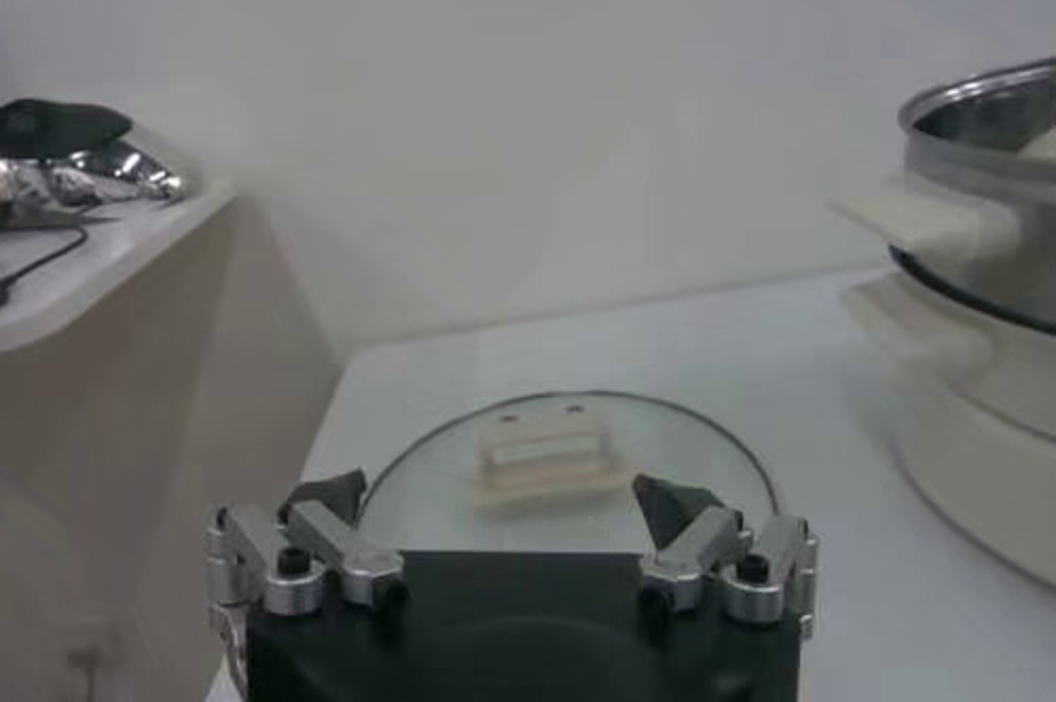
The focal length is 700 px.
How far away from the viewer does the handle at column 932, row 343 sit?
336 millimeters
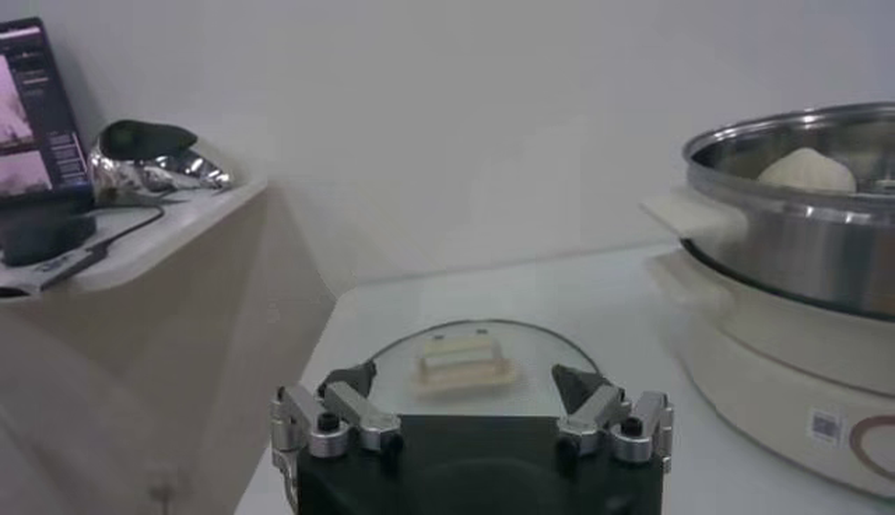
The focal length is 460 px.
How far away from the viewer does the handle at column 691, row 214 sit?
332 millimeters
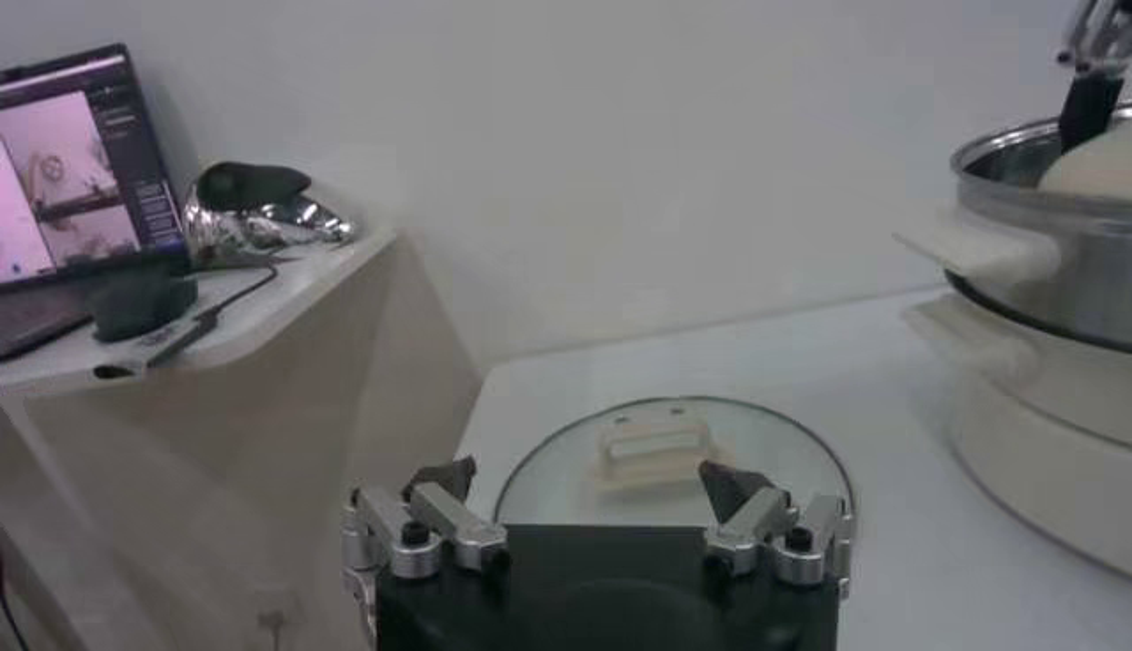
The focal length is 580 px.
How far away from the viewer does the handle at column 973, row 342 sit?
342 millimeters
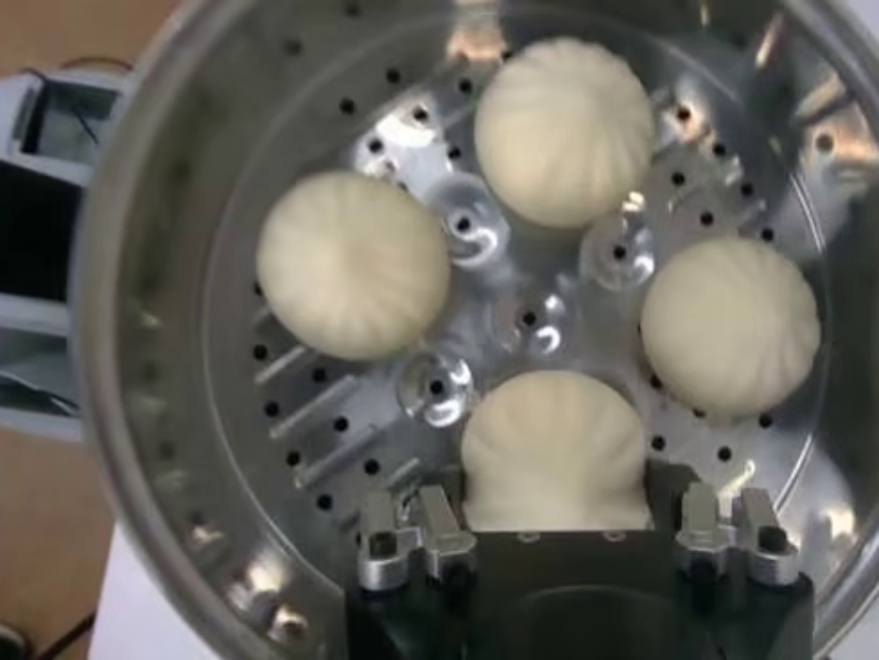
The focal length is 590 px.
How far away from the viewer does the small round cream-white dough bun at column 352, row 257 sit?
218 millimeters
